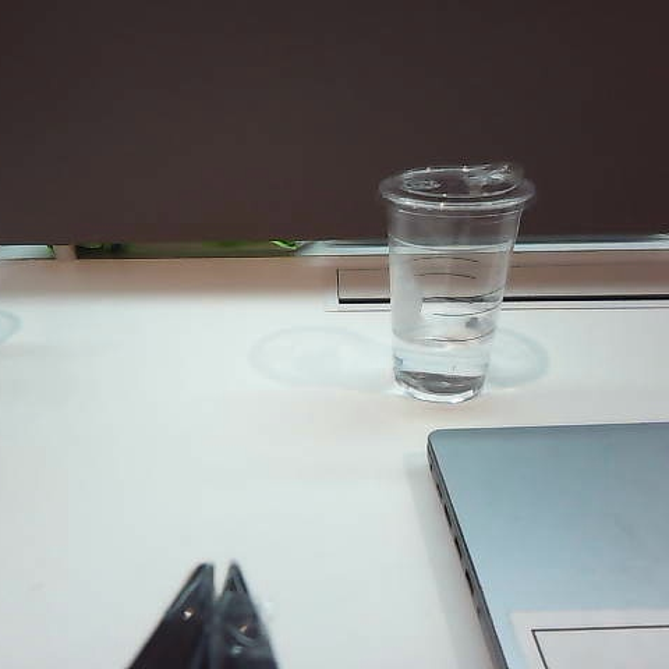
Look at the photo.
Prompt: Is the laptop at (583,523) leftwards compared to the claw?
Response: nope

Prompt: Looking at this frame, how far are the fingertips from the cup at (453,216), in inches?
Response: 12.5 in

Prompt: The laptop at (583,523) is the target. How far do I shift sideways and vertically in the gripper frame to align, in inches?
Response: right 6.0 in; down 5.8 in

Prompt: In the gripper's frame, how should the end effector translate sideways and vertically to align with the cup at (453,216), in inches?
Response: right 4.2 in; down 1.6 in

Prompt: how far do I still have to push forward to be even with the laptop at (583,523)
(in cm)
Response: 16.0 cm

